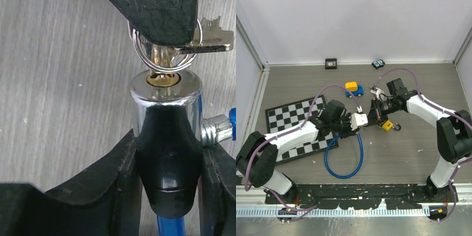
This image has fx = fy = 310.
Q: How distant is the chrome cylinder at pixel (166,98) from the spare key at pixel (213,41) (mm)? Just the number.
A: 22
Q: How far into the scene is the point at (112,192), counting from the camera (mm)? Just the number.
A: 78
Q: Is the chrome cylinder at pixel (166,98) or the point at (68,31) the nearer one?
A: chrome cylinder at pixel (166,98)
Q: For this photo, is the point at (151,76) or the point at (67,5) closer to the camera?
A: point at (151,76)
Q: How far is the spare key at pixel (213,41) from me, looking through this camera (mm)? Just the number.
A: 87
